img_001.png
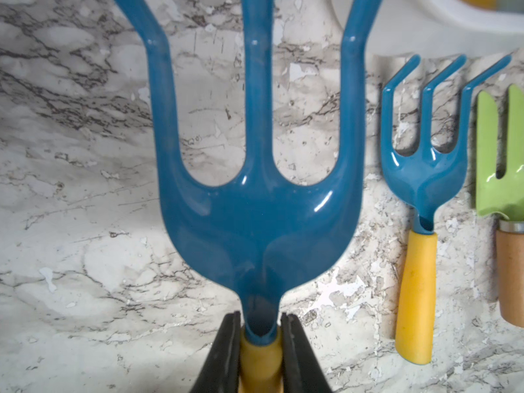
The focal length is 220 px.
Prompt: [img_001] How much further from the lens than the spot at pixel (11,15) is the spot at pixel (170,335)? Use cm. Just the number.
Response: 4.9

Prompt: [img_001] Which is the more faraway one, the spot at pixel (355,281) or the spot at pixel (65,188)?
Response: spot at pixel (355,281)

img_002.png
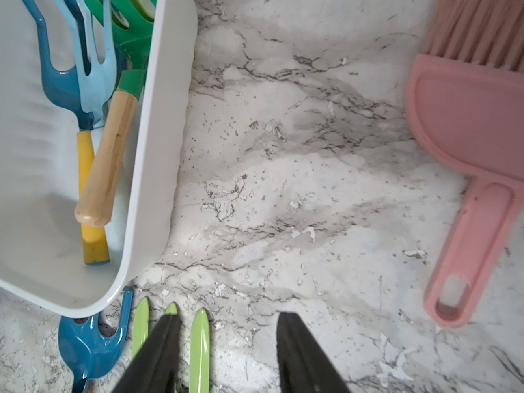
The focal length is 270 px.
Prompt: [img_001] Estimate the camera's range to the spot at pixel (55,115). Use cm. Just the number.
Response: 12.1

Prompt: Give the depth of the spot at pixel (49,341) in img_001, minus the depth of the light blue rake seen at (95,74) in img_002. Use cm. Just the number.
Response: -3.9

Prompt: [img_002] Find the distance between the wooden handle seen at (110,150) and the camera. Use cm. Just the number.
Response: 16.5

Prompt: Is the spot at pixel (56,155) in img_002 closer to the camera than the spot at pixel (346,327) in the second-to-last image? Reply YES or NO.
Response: NO.

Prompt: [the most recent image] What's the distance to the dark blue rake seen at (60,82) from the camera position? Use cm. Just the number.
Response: 19.2

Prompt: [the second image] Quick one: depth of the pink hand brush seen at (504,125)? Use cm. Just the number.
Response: 16.7

